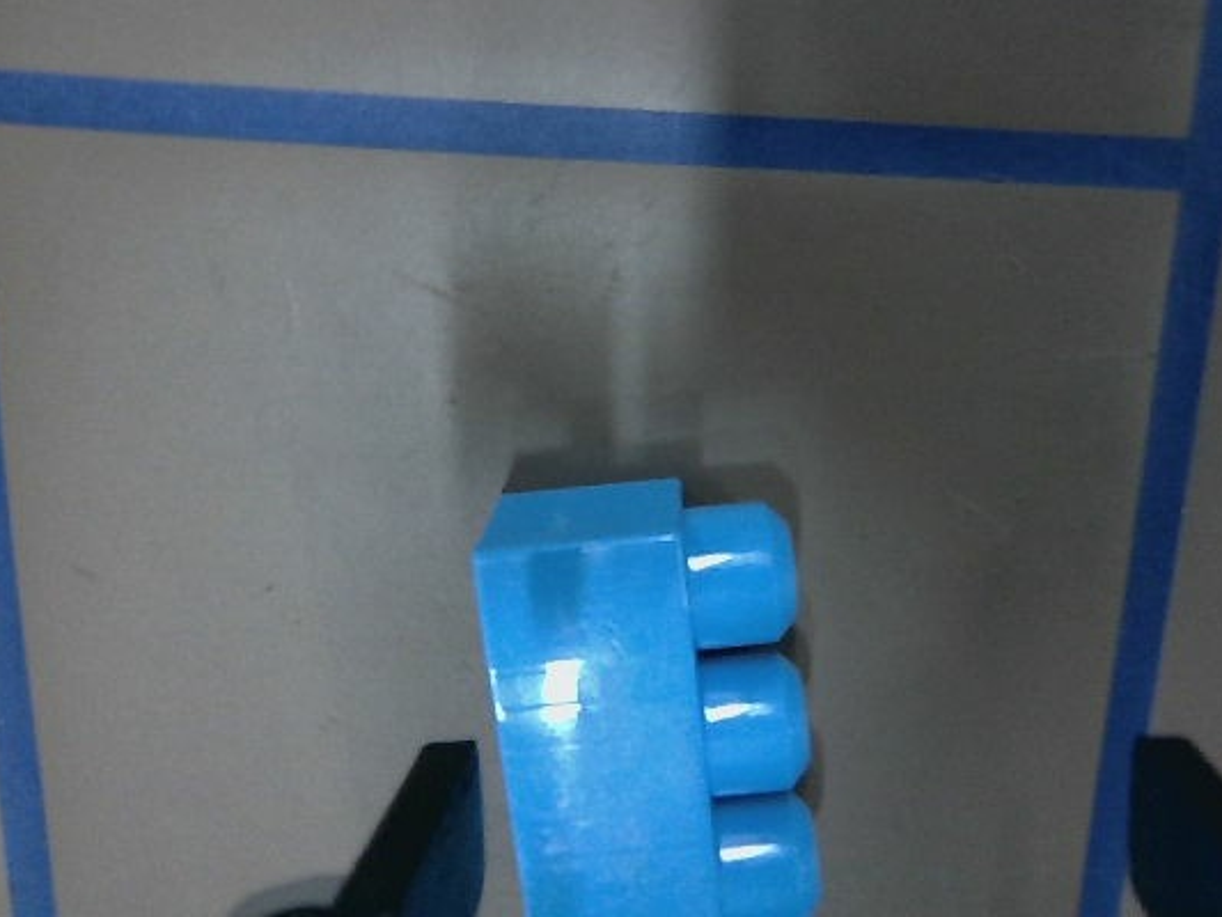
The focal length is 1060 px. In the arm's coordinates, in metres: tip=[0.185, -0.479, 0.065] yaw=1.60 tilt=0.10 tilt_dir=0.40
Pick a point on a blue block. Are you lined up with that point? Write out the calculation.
Blue block: at (654, 743)
Spot straight below the gripper: (790, 644)
Offset right in the picture: about -0.025 m
Offset up in the picture: about -0.015 m
Picture right, in the arm's axes = (cos(yaw), sin(yaw)) = (cos(1.60), sin(1.60)) = (-0.029, 1.000)
Picture up, in the arm's axes = (-sin(yaw), cos(yaw)) = (-1.000, -0.029)
Move = offset right * picture right + offset up * picture up = -0.025 * (-0.029, 1.000) + (-0.015) * (-1.000, -0.029) = (0.016, -0.025) m
New position = tip + move = (0.185, -0.479) + (0.016, -0.025) = (0.201, -0.504) m
Length of the move = sqrt(0.016^2 + (-0.025)^2) = 0.030 m
Lined up (within 0.02 m)? 0.030 >= 0.02, so no
